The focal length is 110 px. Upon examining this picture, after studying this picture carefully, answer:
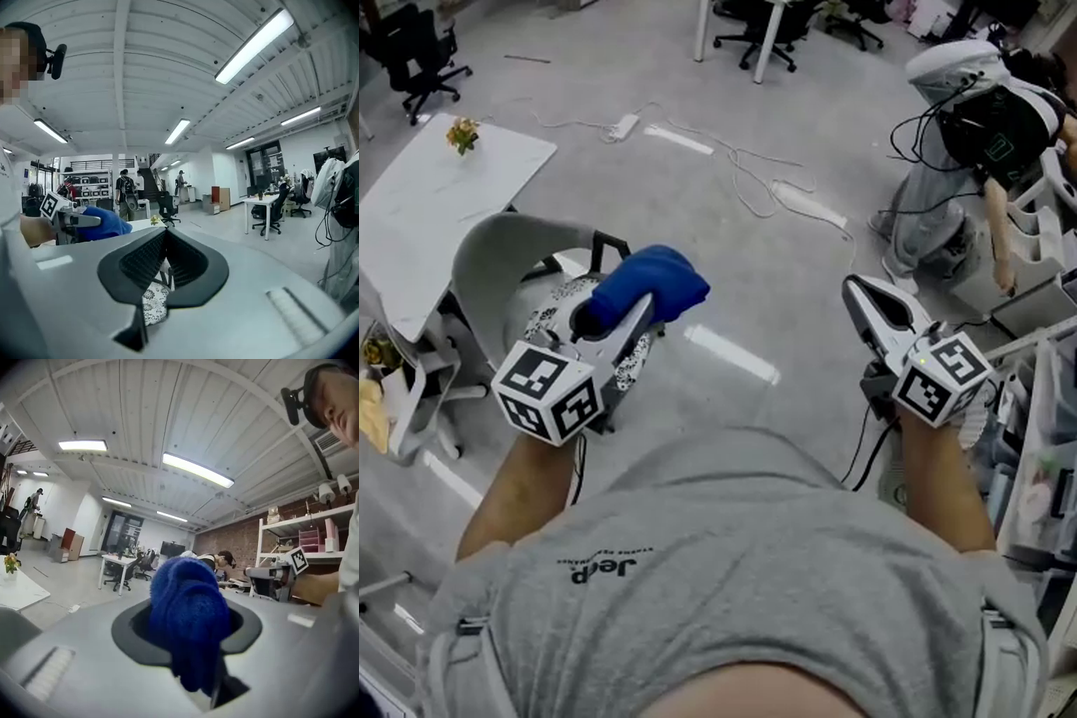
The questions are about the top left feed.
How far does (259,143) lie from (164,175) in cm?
507.7

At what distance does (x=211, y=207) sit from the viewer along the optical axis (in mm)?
3842

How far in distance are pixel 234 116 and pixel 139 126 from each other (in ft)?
8.624

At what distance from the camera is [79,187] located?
2.721 m

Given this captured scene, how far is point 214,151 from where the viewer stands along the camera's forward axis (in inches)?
171.26

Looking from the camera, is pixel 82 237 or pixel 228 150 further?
pixel 228 150

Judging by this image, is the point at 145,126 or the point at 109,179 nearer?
the point at 145,126

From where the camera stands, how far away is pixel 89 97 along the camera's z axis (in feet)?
3.963

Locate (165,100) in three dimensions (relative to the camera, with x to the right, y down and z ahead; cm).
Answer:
(-24.3, -156.2, 181.1)

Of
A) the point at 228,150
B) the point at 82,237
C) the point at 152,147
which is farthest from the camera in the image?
the point at 228,150

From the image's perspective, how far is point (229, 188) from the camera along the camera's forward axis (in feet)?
14.881

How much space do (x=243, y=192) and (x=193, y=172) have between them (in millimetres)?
2674

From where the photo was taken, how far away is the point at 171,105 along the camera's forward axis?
6.500 feet

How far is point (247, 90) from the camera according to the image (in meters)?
1.399

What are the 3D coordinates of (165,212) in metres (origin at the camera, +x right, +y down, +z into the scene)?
(-0.409, 0.977, 3.016)

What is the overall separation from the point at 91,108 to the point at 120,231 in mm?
2575

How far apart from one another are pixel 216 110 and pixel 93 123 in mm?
2971

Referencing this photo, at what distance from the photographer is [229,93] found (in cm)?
170.5

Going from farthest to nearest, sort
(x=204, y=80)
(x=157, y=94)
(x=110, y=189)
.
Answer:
(x=110, y=189)
(x=157, y=94)
(x=204, y=80)

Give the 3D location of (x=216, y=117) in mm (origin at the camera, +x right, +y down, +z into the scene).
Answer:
(901, -1444, 2272)

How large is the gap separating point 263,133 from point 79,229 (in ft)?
16.549

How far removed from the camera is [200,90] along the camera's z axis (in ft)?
5.368

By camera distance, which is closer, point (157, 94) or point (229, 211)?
point (157, 94)
